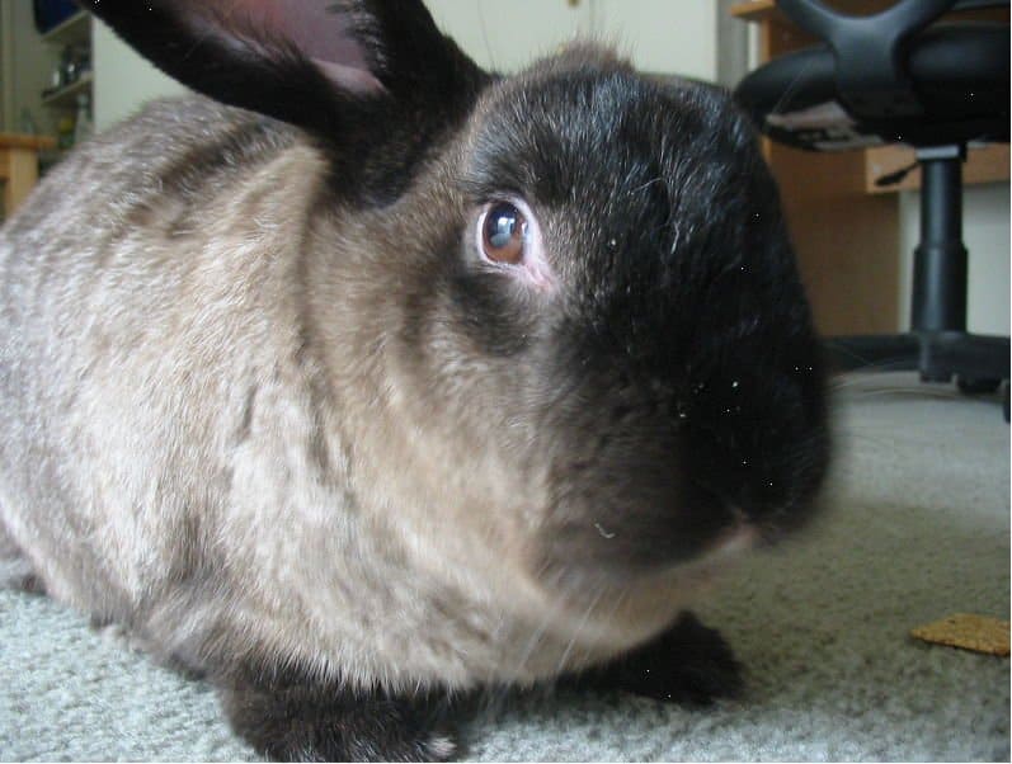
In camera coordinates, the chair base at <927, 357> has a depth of 1.80 m.
